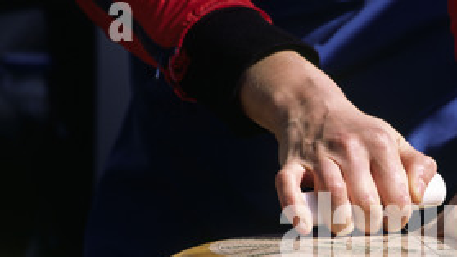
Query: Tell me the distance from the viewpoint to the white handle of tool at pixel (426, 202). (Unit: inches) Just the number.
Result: 53
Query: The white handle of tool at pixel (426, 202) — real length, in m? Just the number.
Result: 0.12
